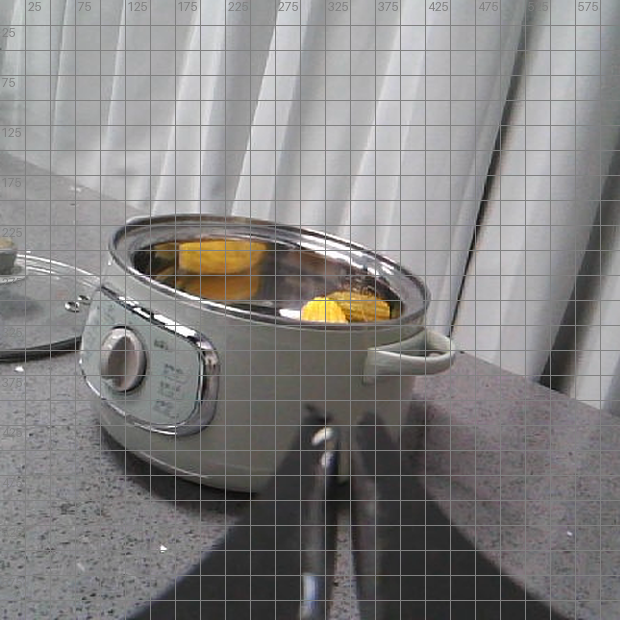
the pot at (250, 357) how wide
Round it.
23 cm.
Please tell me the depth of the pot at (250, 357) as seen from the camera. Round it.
41 cm.
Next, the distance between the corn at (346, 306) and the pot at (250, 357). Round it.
19 cm.
